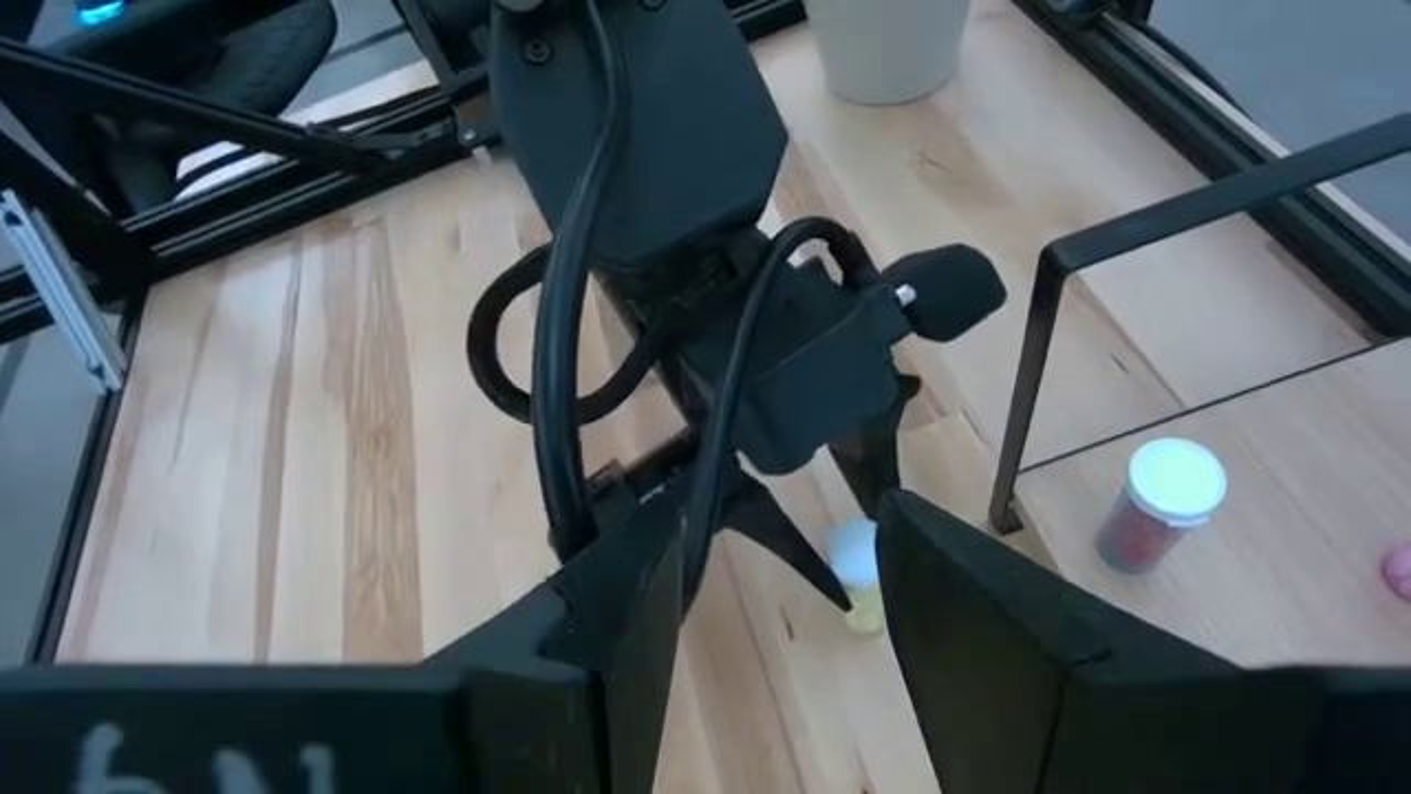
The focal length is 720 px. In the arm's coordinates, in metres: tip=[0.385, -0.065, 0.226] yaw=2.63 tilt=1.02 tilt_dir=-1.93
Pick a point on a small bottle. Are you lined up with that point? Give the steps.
Small bottle: at (1173, 495)
Where the gripper would land, going straight down: (879, 779)
Offset right in the picture ≈ 0.103 m
Offset up in the picture ≈ 0.056 m
Picture right, in the arm's axes = (cos(yaw), sin(yaw)) = (cos(2.63), sin(2.63)) = (-0.872, 0.490)
Picture up, in the arm's axes = (-sin(yaw), cos(yaw)) = (-0.490, -0.872)
Move = offset right × picture right + offset up × picture up = 0.103 × (-0.872, 0.490) + 0.056 × (-0.490, -0.872) = (-0.117, 0.002) m
Target = tip + move = (0.385, -0.065) + (-0.117, 0.002) = (0.268, -0.063) m
Distance to move = √((-0.117)² + 0.002²) = 0.117 m
Lined up (within 0.02 m)? 0.117 ≥ 0.02, so no
